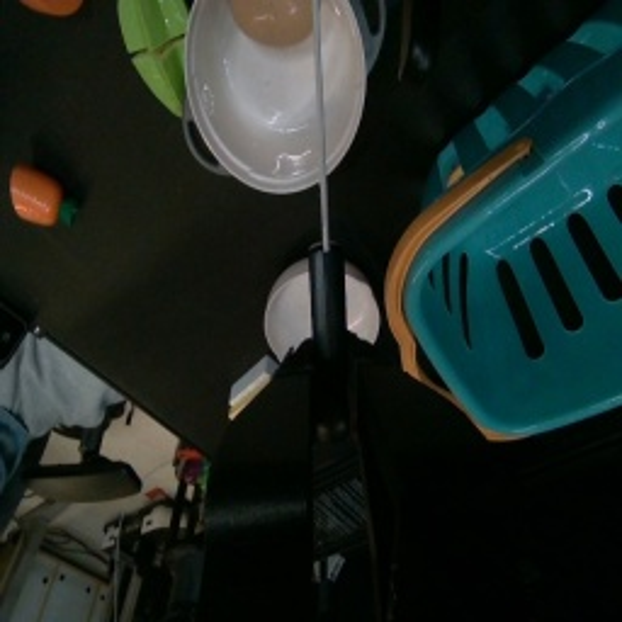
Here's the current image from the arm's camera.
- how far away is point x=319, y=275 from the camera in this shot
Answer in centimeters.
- 12.5 centimeters
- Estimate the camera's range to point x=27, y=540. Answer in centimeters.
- 223.2 centimeters
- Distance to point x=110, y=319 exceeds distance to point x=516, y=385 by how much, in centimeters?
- 11.9 centimeters
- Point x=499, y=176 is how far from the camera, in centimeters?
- 19.7 centimeters
